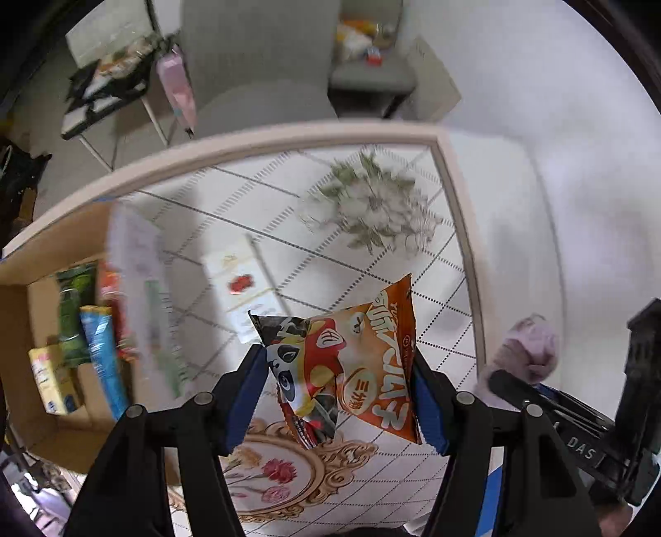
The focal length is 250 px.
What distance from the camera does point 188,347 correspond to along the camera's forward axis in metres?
0.25

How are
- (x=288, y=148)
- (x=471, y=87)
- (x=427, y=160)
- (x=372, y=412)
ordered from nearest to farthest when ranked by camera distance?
(x=372, y=412) < (x=288, y=148) < (x=427, y=160) < (x=471, y=87)

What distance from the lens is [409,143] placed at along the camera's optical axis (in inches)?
12.70

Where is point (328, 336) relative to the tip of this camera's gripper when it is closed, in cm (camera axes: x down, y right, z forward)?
(-1.3, -0.1, -3.0)

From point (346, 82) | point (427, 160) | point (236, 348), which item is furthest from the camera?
point (346, 82)

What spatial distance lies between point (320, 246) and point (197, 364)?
7.75 inches

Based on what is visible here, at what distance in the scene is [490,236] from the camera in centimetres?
34.8

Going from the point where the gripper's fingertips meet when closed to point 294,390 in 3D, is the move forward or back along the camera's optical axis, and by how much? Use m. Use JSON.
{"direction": "back", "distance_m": 0.040}

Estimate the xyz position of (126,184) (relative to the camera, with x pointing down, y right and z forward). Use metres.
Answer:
(-0.127, -0.269, 0.232)

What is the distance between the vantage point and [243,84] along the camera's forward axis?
538 mm

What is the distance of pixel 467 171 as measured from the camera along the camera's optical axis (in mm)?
346

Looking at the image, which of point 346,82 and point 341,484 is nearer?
point 341,484

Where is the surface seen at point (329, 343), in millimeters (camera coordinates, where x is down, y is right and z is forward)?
(24, -1, 98)

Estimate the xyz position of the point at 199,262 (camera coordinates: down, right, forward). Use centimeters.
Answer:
(-2.1, -14.7, 25.5)

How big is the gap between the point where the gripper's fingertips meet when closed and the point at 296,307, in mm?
151

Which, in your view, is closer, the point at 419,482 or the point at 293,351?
the point at 293,351

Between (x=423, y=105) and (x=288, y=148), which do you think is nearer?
(x=288, y=148)

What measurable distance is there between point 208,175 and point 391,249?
244 millimetres

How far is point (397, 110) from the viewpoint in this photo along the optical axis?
34.49 inches

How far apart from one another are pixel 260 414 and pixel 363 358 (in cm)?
23.3

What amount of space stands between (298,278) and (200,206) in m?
0.14

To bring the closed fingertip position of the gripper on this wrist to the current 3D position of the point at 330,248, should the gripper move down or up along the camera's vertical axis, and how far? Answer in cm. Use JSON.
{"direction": "up", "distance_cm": 7.3}

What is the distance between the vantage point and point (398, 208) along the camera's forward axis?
31.1 cm

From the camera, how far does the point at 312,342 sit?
0.333 feet

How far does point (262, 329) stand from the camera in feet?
0.40

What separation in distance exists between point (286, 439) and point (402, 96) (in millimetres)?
1147
